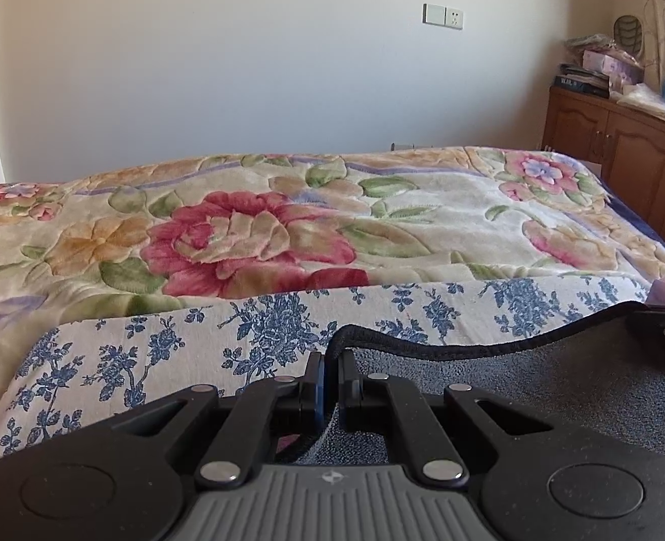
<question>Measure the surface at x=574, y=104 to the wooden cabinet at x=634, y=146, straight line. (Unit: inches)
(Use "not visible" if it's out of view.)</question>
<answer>15.0 inches</answer>
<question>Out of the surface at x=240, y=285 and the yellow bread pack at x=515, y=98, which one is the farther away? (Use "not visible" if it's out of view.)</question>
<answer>not visible</answer>
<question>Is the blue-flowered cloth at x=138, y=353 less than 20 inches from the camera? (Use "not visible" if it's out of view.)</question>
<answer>yes</answer>
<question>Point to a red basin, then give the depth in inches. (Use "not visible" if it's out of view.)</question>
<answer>not visible</answer>
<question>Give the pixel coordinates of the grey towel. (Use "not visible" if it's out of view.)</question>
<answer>x=558, y=388</answer>
